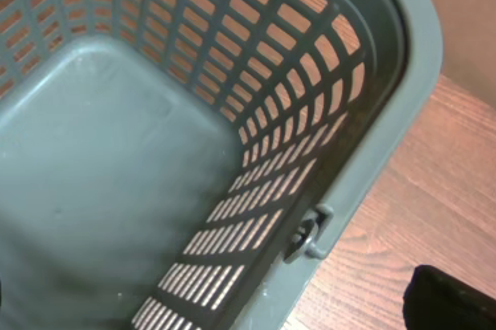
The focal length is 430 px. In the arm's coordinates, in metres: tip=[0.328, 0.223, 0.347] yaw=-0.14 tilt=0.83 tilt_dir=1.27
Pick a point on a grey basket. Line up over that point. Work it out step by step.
Grey basket: at (104, 80)
Going straight down, the gripper lands at: (133, 292)
Error right in the picture ≈ -0.045 m
Error up in the picture ≈ 0.215 m
Picture right, in the arm's axes = (cos(yaw), sin(yaw)) = (cos(-0.14), sin(-0.14)) = (0.990, -0.140)
Picture up, in the arm's axes = (-sin(yaw), cos(yaw)) = (0.140, 0.990)
Move = error right * picture right + error up * picture up = -0.045 * (0.990, -0.140) + 0.215 * (0.140, 0.990) = (-0.014, 0.219) m
New position = tip + move = (0.328, 0.223) + (-0.014, 0.219) = (0.314, 0.442) m
Length of the move = sqrt((-0.014)^2 + 0.219^2) = 0.219 m
Lined up before moving (within 0.02 m)? 0.219 >= 0.02, so no
